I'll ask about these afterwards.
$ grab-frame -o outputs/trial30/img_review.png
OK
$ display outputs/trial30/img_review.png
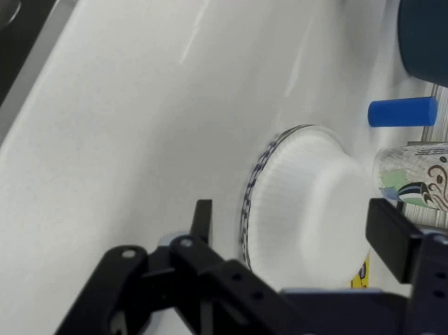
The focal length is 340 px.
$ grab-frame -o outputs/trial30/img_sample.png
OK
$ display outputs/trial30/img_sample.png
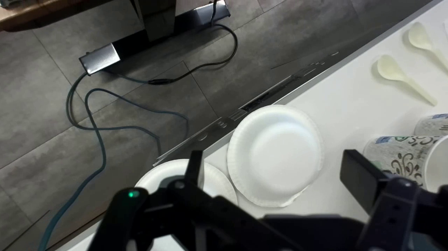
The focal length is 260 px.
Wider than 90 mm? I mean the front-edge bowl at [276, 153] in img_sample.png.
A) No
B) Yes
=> B
